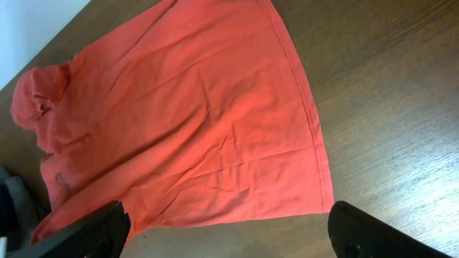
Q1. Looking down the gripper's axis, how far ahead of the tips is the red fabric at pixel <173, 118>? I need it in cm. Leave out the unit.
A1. 35.2

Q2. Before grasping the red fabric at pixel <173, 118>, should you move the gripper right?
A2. no

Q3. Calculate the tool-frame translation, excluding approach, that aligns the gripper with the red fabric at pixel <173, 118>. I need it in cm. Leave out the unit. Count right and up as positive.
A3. [-10.9, -10.2]

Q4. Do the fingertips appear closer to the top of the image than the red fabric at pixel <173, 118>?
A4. no

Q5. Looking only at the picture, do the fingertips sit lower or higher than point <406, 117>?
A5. lower

